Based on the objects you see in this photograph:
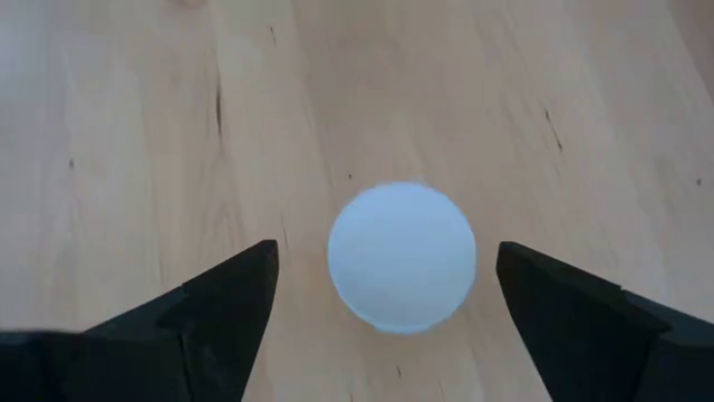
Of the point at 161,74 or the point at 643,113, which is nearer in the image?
the point at 643,113

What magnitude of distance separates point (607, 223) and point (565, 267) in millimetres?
108

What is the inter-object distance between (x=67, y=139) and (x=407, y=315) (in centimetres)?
21.7

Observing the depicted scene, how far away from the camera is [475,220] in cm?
17.5

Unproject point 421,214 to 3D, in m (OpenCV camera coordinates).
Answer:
(0.020, 0.005, 0.112)

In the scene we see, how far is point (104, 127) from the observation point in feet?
0.669

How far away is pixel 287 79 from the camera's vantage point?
0.654 ft

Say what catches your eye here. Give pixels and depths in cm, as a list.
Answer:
- white-capped bottle (402, 257): 10.9 cm

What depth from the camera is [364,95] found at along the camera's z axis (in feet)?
0.633

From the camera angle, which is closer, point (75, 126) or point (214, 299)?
point (214, 299)

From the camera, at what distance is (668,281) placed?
0.161 meters

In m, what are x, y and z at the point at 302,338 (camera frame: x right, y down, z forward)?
(-0.025, 0.067, 0.172)

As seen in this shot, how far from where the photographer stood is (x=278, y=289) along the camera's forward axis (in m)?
0.177

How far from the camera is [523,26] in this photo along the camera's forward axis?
0.629 feet

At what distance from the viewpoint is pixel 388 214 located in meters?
0.112

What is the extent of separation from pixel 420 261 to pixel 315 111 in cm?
11.5

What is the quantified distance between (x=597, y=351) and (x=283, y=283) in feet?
0.447

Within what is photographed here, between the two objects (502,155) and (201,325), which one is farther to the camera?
(502,155)
